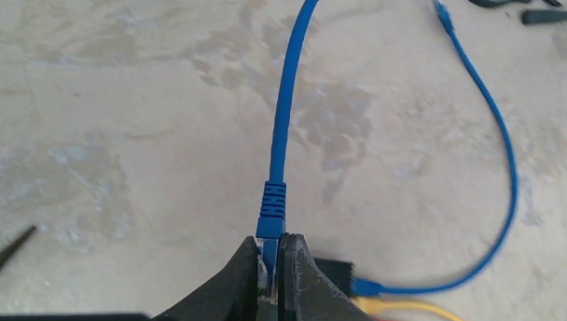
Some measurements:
Q1. What's the depth to pixel (x=485, y=88)?
A1. Pixel (x=485, y=88) sits about 43.0 cm away.

Q2. Depth reading at pixel (x=339, y=86)?
A2. I'd say 36.6 cm.

Q3. Determine whether pixel (x=211, y=287) is positioned farther from the camera than pixel (x=234, y=180).
A3. no

Q4. how far is pixel (x=234, y=180) from pixel (x=166, y=86) in real life
A4. Roughly 8.8 cm.

Q5. Along the viewing direction, how far away is pixel (x=166, y=86)?
A5. The depth is 31.0 cm.

Q6. Pixel (x=275, y=224) is how far from the camera?
A6. Depth: 14.2 cm.

Q7. Give me the range from the camera to pixel (x=531, y=66).
A7. It's about 47.2 cm away.

